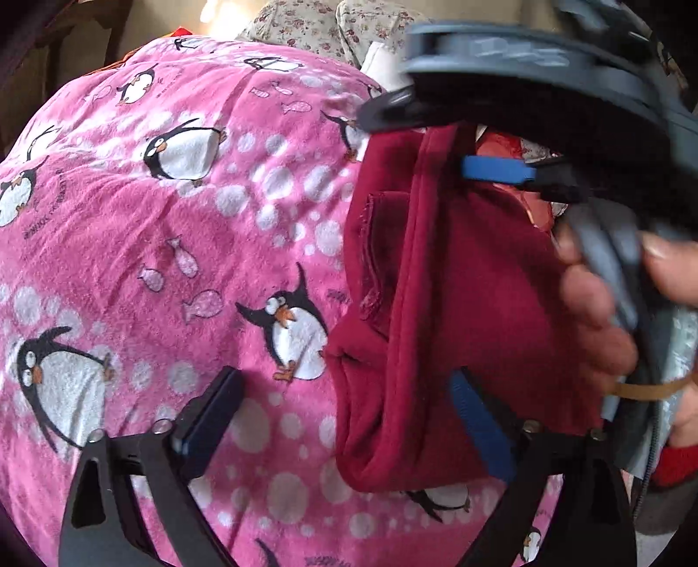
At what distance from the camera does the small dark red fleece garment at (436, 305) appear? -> 0.114m
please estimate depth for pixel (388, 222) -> 0.131m
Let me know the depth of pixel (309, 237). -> 0.144m
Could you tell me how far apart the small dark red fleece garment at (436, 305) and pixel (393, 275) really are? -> 0.027m
